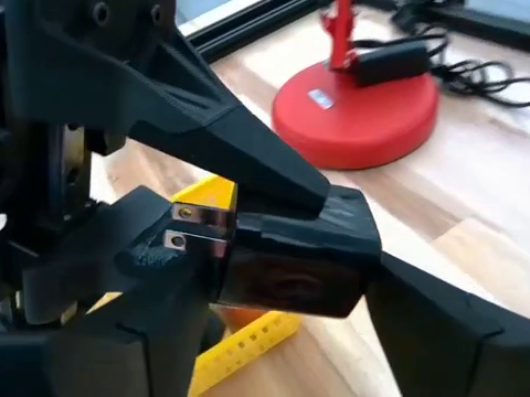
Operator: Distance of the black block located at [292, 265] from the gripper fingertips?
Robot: Looks like 2.0 centimeters.
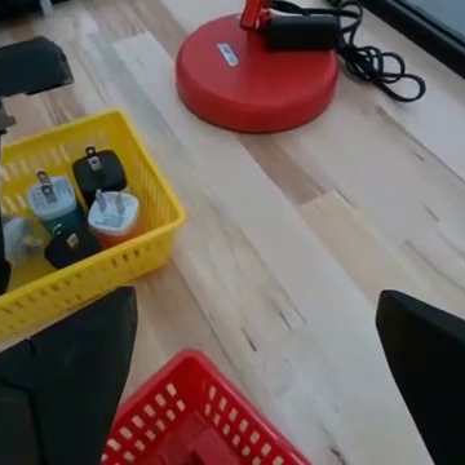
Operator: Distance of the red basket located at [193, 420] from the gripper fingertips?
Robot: Looks like 15.0 centimeters.
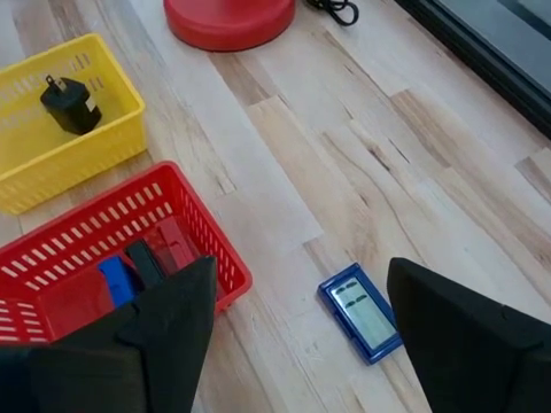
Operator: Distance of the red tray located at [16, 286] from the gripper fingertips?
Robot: Looks like 24.2 centimeters.
